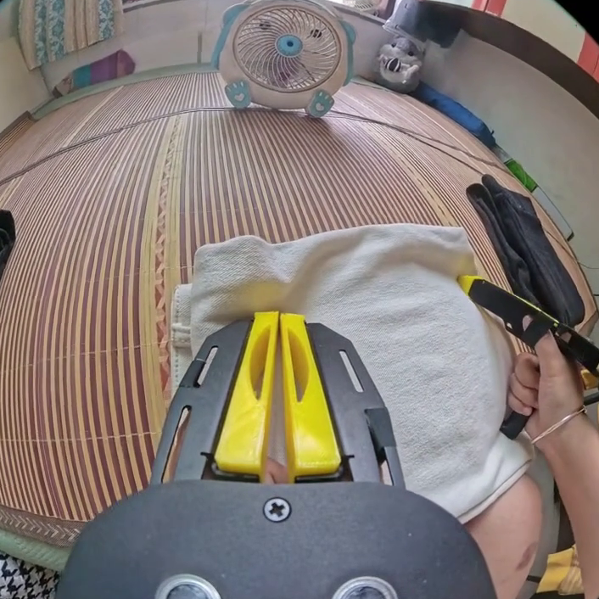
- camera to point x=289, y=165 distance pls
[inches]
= 14.3
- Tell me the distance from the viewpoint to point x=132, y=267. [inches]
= 8.6
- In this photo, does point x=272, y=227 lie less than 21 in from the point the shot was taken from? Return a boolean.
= true
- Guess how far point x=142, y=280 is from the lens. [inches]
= 8.5
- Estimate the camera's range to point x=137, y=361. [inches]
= 7.1
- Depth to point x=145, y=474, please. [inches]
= 5.4
